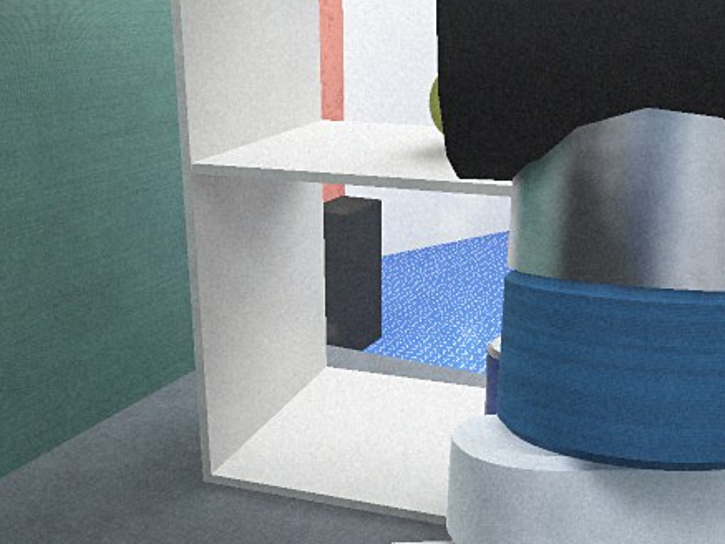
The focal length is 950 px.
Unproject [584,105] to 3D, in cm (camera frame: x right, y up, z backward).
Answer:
(5.0, 3.8, -21.4)

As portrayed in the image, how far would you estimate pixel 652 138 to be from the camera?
8.33 inches

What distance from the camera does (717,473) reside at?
9.16 inches

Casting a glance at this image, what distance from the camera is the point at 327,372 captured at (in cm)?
107.9

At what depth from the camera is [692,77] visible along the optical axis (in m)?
0.205

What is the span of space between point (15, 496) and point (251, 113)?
0.395 metres

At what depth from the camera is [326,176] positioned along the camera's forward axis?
736mm

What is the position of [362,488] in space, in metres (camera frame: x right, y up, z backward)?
(0.000, -0.189, -0.828)

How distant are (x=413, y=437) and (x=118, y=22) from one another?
0.490 meters

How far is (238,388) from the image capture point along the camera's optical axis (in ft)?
2.918

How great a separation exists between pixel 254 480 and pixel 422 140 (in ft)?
1.128

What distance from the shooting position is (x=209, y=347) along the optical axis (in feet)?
2.728

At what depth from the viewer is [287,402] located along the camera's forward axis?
100.0 cm

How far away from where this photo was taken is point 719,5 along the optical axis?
0.644 ft

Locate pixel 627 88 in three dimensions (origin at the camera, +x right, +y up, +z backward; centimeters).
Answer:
(5.8, 4.0, -20.9)
